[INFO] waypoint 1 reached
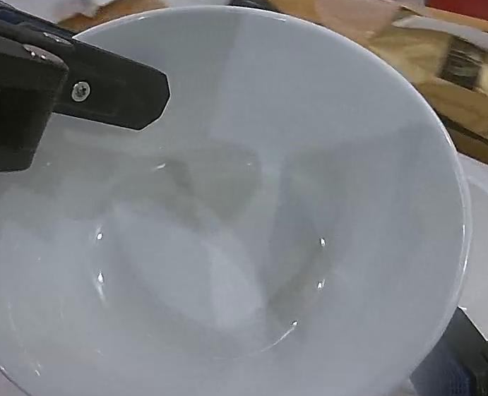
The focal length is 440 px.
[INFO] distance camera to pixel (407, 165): 105 millimeters
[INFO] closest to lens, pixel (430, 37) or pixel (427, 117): Pixel (427, 117)
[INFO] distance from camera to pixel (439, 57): 270 millimeters
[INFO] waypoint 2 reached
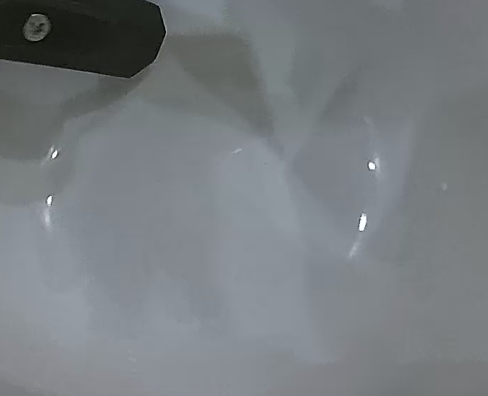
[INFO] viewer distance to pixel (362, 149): 114 millimeters
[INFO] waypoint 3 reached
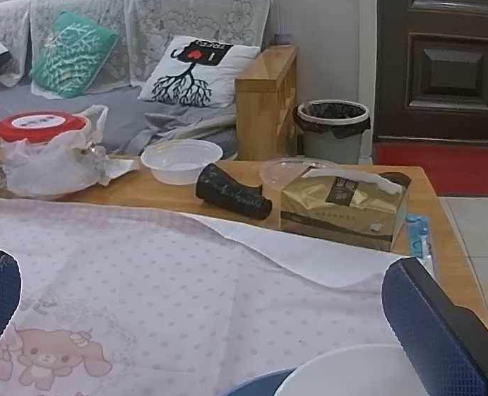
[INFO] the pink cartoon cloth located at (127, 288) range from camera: 432 millimeters
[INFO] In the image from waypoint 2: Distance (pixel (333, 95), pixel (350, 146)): 15 millimeters
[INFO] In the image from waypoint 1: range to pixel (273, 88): 122 millimeters
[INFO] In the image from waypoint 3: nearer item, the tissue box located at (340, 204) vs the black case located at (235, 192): The tissue box
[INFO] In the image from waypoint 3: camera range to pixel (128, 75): 1681 millimeters
